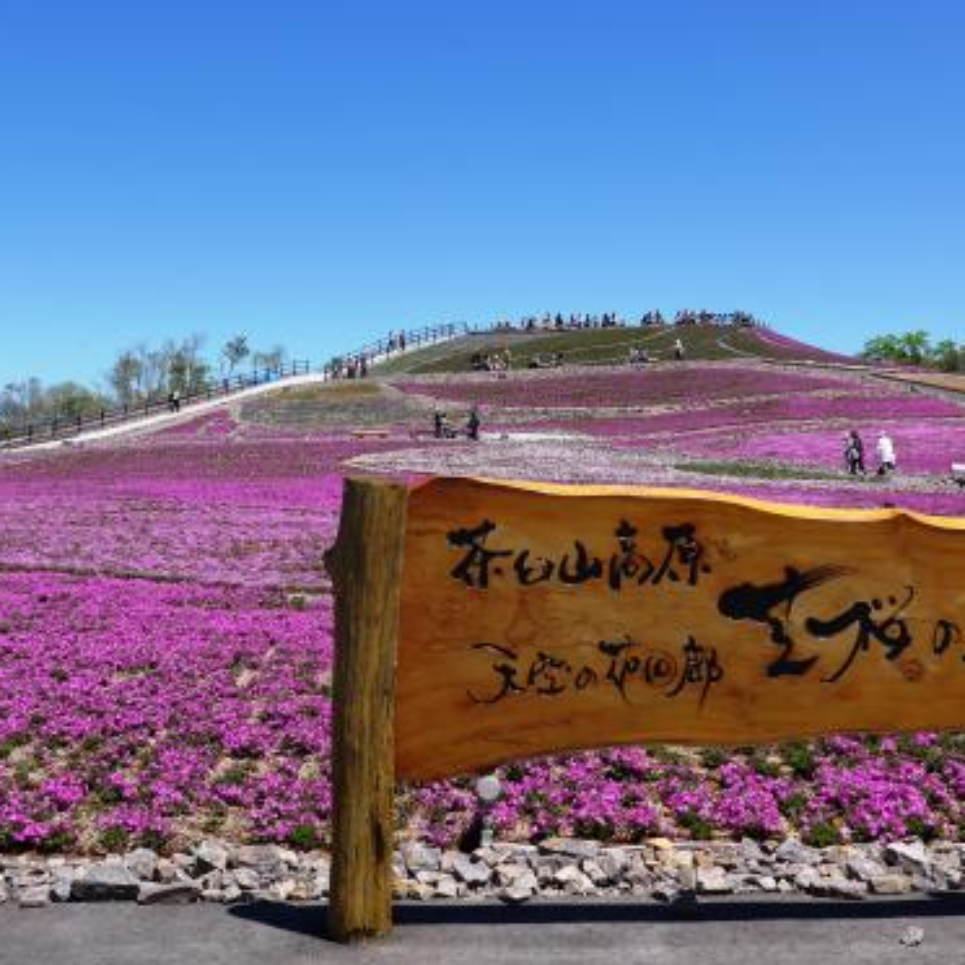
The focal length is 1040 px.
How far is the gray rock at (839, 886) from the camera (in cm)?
694.1
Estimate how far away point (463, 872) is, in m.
7.289
